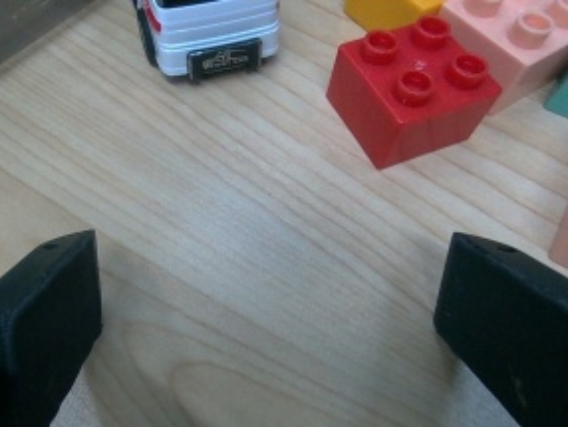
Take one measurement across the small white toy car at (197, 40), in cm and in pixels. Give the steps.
True span ≈ 4.2 cm
Opposite edges: (142, 40), (277, 40)
Span in the image = 277 - 142 = 135 px
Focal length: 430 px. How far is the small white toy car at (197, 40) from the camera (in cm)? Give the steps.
Depth = focal length × true span / span in the image = 430 × 4.2 / 135 = 13.4 cm
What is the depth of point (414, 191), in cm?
11.8
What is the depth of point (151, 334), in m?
0.100
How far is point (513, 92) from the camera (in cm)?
12.5
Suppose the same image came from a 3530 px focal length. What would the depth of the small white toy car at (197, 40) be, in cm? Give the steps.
Depth = focal length × true span / span in the image = 3530 × 4.2 / 135 = 109.8 cm
